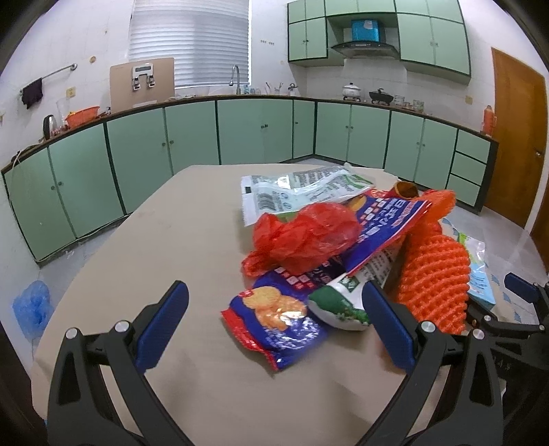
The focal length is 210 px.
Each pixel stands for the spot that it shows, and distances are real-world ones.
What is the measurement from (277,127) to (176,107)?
106.6 cm

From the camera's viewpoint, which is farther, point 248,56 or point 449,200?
point 248,56

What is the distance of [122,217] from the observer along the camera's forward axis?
1230 mm

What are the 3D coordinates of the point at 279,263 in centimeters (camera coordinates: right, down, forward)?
(0.3, 3.7, 19.9)

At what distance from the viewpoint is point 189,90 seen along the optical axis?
1591 millimetres

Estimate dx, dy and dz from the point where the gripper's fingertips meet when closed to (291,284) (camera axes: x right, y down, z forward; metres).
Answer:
(0.014, 0.018, 0.051)

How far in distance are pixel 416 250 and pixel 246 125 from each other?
72.48 inches

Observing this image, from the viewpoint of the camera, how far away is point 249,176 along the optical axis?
312 mm

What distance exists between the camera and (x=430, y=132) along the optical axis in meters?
1.493

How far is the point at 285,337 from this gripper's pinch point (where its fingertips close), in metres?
0.049

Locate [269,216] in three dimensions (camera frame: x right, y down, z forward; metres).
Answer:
(-0.007, -0.008, 0.205)

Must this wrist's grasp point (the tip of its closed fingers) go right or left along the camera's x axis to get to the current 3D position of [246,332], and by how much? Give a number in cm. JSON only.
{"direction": "left", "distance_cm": 2.3}

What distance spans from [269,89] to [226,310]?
9.212 ft

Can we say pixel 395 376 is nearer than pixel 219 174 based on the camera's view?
Yes

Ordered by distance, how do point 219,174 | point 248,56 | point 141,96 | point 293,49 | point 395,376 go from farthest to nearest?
1. point 293,49
2. point 248,56
3. point 141,96
4. point 219,174
5. point 395,376

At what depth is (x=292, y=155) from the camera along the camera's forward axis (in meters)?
2.318

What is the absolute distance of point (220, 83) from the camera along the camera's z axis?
6.079 feet

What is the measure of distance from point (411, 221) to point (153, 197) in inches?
17.35

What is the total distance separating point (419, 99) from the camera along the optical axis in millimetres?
1749

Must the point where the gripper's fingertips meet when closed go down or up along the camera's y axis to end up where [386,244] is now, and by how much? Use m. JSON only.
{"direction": "up", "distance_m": 0.020}

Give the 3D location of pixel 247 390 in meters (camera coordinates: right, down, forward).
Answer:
(-0.020, 0.114, 0.111)

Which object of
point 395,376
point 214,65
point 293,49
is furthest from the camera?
point 293,49

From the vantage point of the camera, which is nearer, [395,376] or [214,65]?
[395,376]

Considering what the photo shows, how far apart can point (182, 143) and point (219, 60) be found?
48.05 inches

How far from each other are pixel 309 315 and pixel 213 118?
66.71 inches

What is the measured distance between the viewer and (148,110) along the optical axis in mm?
1081

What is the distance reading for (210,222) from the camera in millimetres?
300
